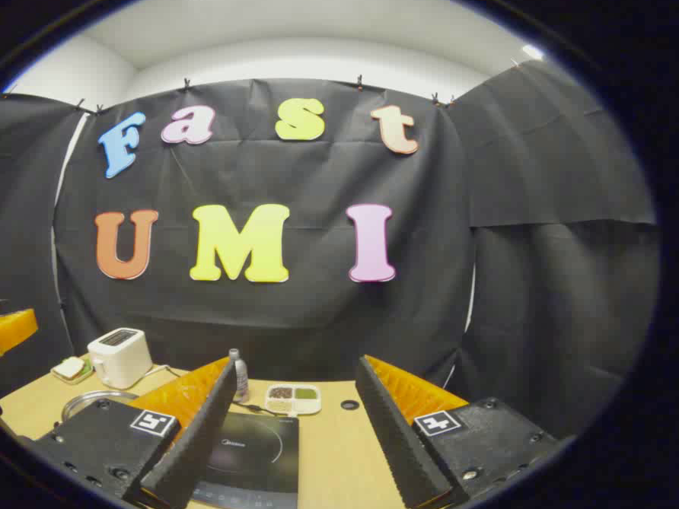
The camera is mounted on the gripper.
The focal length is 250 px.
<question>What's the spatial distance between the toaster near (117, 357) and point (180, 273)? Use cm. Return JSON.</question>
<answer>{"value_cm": 42.9}</answer>
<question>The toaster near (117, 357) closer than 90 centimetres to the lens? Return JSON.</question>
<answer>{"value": true}</answer>
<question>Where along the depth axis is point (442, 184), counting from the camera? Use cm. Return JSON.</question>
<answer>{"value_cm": 96.8}</answer>
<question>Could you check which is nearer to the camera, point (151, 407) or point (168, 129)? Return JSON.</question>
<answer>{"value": "point (151, 407)"}</answer>
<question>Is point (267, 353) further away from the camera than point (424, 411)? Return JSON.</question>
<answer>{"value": true}</answer>
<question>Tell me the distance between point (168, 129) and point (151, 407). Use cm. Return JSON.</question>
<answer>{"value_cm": 124.1}</answer>
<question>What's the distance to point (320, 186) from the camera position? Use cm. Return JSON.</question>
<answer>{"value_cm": 89.7}</answer>
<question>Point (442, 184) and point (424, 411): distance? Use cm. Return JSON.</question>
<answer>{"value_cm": 106.5}</answer>
